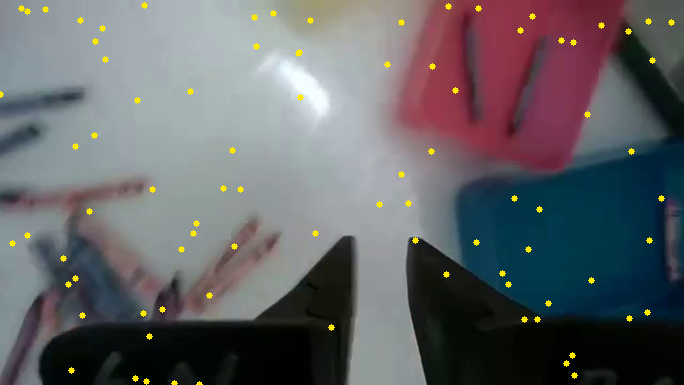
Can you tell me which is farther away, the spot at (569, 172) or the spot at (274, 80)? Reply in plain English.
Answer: That would be the spot at (569, 172).
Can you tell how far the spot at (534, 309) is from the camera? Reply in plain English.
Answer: 0.326 m, roughly.
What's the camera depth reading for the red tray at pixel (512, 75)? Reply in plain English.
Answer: 0.303 m or so.
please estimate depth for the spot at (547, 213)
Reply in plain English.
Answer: The camera is 0.321 m from the spot at (547, 213).
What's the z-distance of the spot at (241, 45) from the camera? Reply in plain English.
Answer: Roughly 0.272 m.
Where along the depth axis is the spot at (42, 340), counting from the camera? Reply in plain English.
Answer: 0.256 m.
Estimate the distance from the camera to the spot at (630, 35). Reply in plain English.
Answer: Close to 0.309 m.
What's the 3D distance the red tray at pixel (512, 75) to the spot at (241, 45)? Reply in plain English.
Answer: 0.232 m or so.
